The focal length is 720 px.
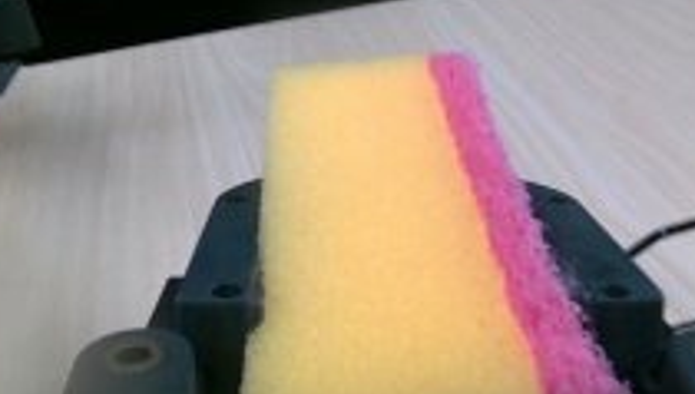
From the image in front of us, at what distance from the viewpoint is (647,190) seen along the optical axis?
31.6cm

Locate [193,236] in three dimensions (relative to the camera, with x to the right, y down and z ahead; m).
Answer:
(-0.068, 0.018, 0.316)

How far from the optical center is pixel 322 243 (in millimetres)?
67

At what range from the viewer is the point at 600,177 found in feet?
1.069

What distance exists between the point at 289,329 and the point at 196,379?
18 mm

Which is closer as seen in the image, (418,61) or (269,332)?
(269,332)

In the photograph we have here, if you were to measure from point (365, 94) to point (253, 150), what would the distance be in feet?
0.942

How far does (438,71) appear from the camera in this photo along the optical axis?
8.8 cm

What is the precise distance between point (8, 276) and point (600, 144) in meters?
0.277

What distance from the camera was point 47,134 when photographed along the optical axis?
39.8cm

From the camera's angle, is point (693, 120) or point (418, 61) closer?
point (418, 61)

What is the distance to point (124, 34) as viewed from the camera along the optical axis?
2.496 feet

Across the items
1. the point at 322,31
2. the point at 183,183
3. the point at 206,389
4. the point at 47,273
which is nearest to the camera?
the point at 206,389

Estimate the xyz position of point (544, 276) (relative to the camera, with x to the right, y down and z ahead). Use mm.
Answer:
(17, 7, 62)

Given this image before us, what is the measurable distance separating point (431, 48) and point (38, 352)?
11.26 inches

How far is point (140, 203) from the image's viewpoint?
0.339m

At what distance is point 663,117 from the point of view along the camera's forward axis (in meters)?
0.360

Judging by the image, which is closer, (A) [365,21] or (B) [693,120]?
(B) [693,120]

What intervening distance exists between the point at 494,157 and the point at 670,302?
0.219 m

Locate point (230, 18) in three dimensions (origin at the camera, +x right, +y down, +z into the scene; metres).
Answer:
(-0.129, -0.196, 0.783)

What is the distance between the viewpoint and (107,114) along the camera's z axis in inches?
16.17

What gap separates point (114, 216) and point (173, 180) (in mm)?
35

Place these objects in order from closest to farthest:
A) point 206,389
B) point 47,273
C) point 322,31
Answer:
point 206,389
point 47,273
point 322,31
